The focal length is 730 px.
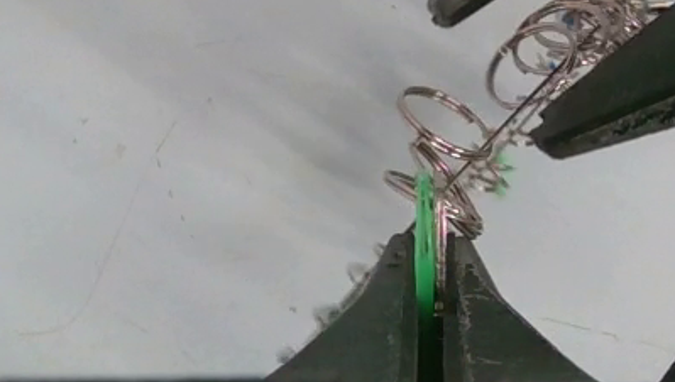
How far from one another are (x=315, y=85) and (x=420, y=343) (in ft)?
1.09

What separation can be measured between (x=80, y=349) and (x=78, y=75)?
163mm

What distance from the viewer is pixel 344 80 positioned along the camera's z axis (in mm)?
408

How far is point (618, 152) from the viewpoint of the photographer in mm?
379

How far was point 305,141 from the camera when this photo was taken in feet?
1.37

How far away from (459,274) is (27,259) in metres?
0.41

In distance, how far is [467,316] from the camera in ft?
0.32

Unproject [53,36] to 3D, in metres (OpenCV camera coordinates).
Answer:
(-0.163, -0.091, 0.446)

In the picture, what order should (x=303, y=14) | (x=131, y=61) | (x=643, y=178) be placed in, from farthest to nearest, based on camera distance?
(x=131, y=61)
(x=303, y=14)
(x=643, y=178)

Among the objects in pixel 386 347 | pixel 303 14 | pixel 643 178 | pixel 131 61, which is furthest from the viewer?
pixel 131 61

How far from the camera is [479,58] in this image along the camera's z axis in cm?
38.9

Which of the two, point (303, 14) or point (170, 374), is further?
point (170, 374)

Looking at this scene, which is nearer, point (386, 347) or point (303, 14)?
point (386, 347)

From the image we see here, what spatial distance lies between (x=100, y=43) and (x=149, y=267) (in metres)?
0.13

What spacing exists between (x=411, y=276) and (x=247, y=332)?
33.6cm

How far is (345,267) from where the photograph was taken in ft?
1.38

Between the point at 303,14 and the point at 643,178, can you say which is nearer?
the point at 643,178

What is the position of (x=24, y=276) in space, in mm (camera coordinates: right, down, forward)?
(-184, 50, 468)

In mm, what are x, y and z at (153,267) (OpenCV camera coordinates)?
(-105, 44, 447)

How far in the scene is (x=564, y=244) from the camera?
1.283 ft

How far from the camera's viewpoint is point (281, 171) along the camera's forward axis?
16.62 inches

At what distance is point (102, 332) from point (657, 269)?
324 mm

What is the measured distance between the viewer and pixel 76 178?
45.2 cm
